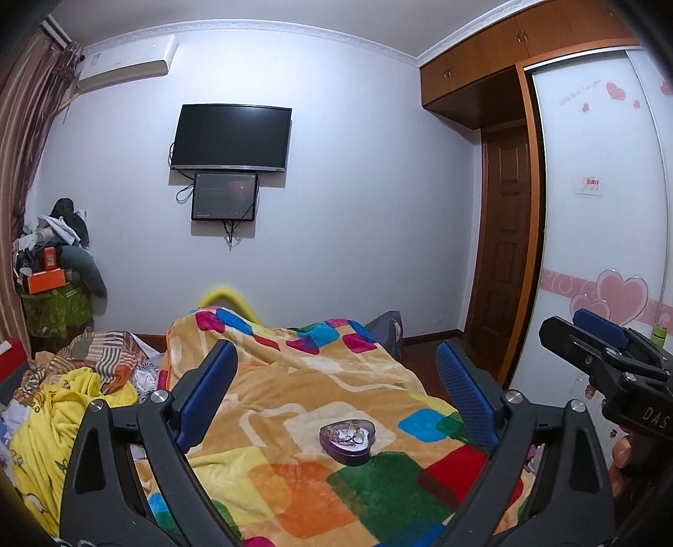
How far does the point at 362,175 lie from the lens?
5.585 ft

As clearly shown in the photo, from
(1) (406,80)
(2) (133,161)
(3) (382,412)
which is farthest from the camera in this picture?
(1) (406,80)

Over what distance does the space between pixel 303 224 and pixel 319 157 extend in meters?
0.459

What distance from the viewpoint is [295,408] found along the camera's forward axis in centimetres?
47.9

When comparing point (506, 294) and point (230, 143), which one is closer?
point (230, 143)

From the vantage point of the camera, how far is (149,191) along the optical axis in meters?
1.253

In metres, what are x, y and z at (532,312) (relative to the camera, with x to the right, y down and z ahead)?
(0.988, 0.209, 1.026)

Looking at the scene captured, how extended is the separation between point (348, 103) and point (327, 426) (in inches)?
73.84

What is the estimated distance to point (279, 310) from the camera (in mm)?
1682

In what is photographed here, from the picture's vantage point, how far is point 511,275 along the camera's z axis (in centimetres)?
171.9

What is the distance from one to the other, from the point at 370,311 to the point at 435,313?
0.658 m

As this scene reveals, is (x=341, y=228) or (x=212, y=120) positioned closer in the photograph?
(x=212, y=120)

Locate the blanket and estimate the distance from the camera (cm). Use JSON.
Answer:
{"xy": [303, 391], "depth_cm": 52.3}

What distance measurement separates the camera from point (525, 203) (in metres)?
1.563

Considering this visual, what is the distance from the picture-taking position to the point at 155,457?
47 mm

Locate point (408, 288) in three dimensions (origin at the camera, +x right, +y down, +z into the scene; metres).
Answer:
(0.559, 0.136, 1.995)

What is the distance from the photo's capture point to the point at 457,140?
1.919 m

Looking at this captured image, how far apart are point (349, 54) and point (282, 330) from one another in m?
1.993
